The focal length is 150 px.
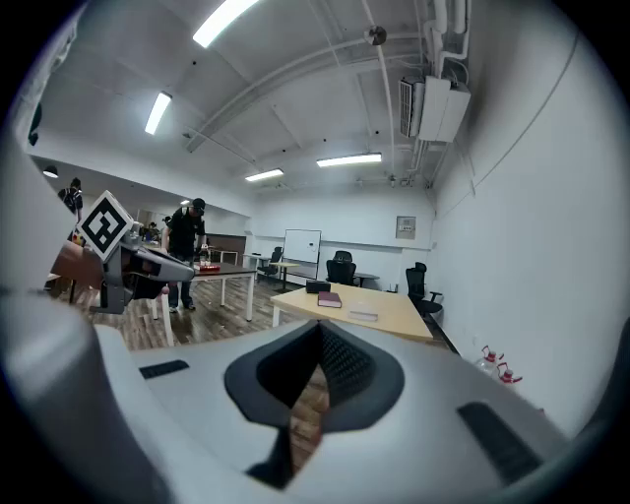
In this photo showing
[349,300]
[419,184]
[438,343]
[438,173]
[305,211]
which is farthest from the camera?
[305,211]

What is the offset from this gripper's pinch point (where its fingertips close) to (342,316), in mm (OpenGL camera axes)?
(128, -338, -700)

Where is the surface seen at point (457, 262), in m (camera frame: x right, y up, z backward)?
(2.037, -0.205, -1.757)

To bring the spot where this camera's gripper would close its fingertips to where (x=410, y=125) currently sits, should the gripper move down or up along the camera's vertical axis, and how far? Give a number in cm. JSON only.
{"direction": "up", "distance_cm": 169.9}

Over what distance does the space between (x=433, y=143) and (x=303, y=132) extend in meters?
2.411

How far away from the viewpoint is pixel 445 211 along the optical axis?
2.274 metres

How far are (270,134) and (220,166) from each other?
2.296 metres

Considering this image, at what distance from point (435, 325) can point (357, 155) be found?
327.7 cm

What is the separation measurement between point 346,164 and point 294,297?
3224 mm

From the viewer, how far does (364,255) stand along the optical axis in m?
3.662

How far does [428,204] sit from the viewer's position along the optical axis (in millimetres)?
2982

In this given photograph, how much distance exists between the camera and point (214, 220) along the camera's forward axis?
6463 mm

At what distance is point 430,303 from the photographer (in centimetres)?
218.0

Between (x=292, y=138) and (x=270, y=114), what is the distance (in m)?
0.701

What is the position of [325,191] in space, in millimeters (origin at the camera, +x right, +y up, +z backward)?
(123, 1667, -4150)

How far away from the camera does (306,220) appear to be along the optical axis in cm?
434.5

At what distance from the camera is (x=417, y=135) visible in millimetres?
1584

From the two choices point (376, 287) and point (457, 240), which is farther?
point (376, 287)

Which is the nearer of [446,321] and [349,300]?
[349,300]

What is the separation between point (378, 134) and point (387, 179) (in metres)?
1.280

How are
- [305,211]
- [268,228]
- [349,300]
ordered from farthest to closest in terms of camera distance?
[268,228], [305,211], [349,300]

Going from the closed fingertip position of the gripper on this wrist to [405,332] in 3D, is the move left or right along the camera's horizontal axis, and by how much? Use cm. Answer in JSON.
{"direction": "right", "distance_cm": 43.3}

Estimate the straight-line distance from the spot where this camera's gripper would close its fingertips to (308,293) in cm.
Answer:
115.3

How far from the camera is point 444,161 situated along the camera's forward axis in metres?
2.085

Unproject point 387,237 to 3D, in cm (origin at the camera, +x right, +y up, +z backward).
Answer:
(158.4, 26.3, -337.4)

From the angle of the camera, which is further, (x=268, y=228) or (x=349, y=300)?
(x=268, y=228)

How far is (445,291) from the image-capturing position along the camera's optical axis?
6.660ft
